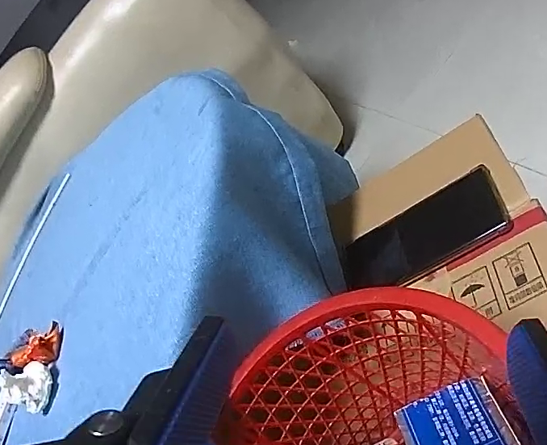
Question: At what distance from the camera does the surface at (412, 49) appear?
Answer: 1.449 m

Question: The surface at (277, 429) or the surface at (327, 19): which one is nearer the camera?
Answer: The surface at (277, 429)

Question: how far the surface at (163, 43) from the surface at (265, 325)
Answer: 0.755 m

Question: Taking depth into account, what's the distance between the surface at (544, 44) and the surface at (33, 414)?
Answer: 1.263 m

Question: Taking depth into account, what's the distance between the surface at (327, 19) and the surface at (277, 429)?
Answer: 2.028 m

Question: What depth does the camera see the surface at (163, 43) at?
Answer: 0.939 m

Question: Which is nearer to the camera, would you say: the surface at (33, 414) or the surface at (544, 44)?
Answer: The surface at (33, 414)

Question: Range to the surface at (265, 325)?
Answer: 0.358 m

